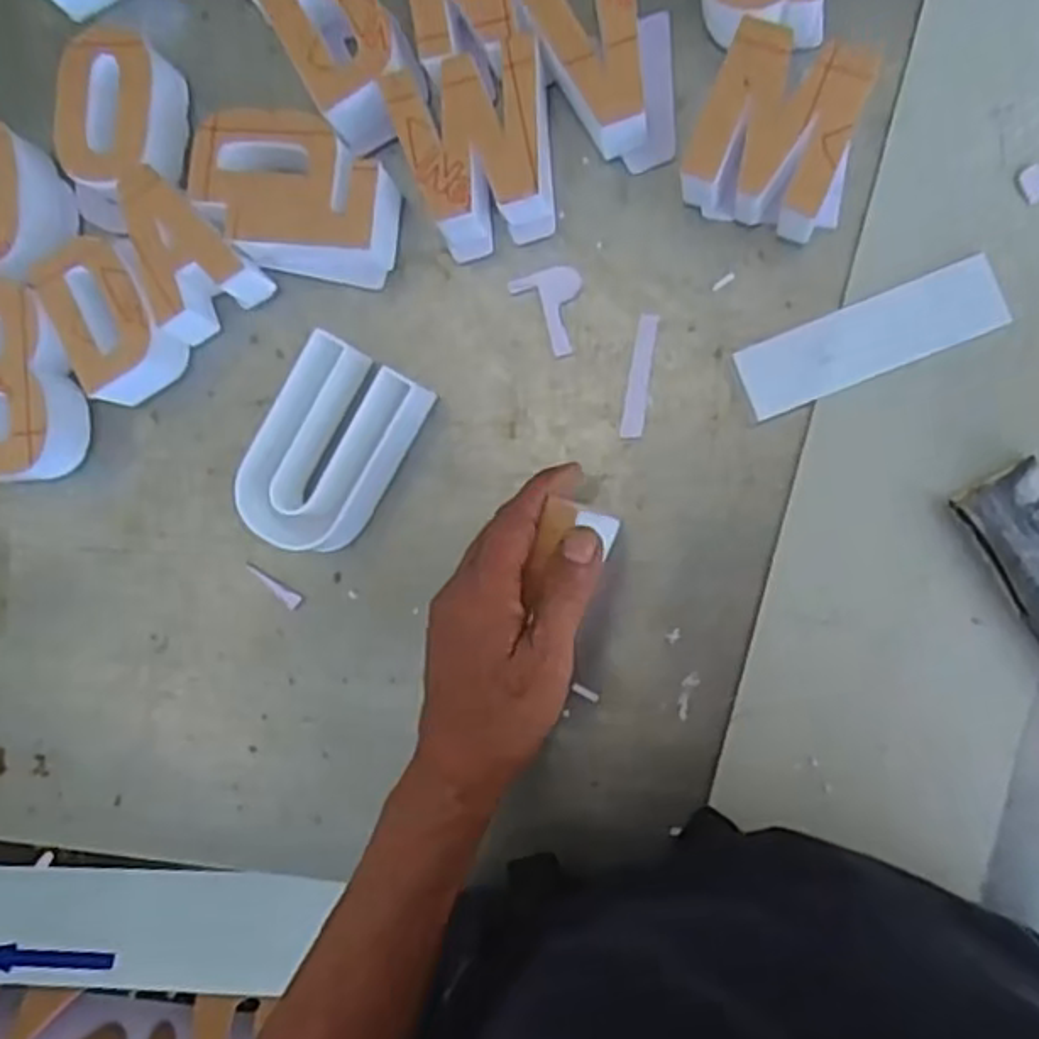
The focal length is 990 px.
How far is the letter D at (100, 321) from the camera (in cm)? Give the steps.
Endpoints: (63, 246), (153, 396)
Actual size ≈ 9.9 cm
Apparent size = √((153 − 63)² + (396 − 246)²) = 175 px
Distance from the camera = focal length × actual size ÷ apparent size = 990 × 9.9 ÷ 175 = 56.0 cm
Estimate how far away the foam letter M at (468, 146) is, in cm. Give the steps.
Endpoints: (458, 53), (522, 245)
Actual size ≈ 10.7 cm
Apparent size = √((522 − 458)² + (245 − 53)²) = 202 px
Distance from the camera = focal length × actual size ÷ apparent size = 990 × 10.7 ÷ 202 = 52.4 cm
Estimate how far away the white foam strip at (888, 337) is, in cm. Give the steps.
Endpoints: (743, 389), (999, 285)
Actual size ≈ 14.2 cm
Apparent size = √((999 − 743)² + (389 − 285)²) = 276 px
Distance from the camera = focal length × actual size ÷ apparent size = 990 × 14.2 ÷ 276 = 50.9 cm
